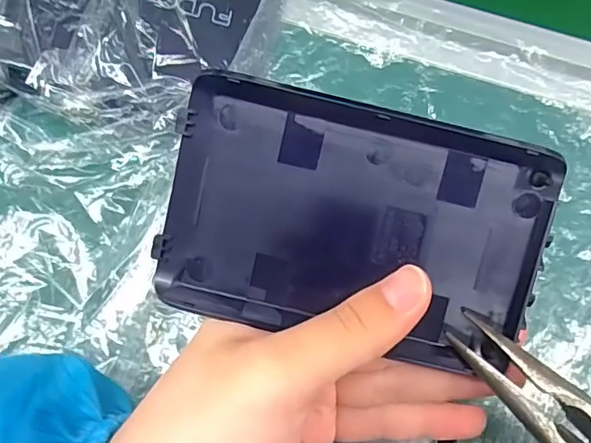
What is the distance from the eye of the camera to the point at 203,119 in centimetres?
15.7

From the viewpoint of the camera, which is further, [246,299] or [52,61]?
[52,61]

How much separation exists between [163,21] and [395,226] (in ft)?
0.532

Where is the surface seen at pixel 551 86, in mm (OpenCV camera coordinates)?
(129, -68, 260)

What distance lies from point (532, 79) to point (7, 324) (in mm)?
272

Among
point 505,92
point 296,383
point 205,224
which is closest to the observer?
point 296,383

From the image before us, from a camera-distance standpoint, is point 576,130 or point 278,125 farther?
point 576,130

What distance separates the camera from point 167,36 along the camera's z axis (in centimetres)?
25.0

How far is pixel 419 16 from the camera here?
0.272 meters

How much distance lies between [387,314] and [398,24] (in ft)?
0.580

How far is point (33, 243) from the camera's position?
249mm

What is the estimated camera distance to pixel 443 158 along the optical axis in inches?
6.09

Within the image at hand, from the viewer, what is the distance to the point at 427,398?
171mm

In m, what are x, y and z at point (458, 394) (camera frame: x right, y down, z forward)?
(0.053, 0.056, 0.168)

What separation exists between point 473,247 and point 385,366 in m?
0.048

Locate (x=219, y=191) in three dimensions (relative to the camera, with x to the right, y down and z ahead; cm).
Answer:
(-2.3, -0.9, 15.9)

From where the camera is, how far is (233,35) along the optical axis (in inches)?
10.31

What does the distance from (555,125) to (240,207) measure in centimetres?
17.7

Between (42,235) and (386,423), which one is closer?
(386,423)

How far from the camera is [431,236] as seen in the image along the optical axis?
0.158 metres

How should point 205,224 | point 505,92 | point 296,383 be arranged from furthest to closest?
1. point 505,92
2. point 205,224
3. point 296,383

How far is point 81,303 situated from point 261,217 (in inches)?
4.80

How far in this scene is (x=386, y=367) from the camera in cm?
17.1
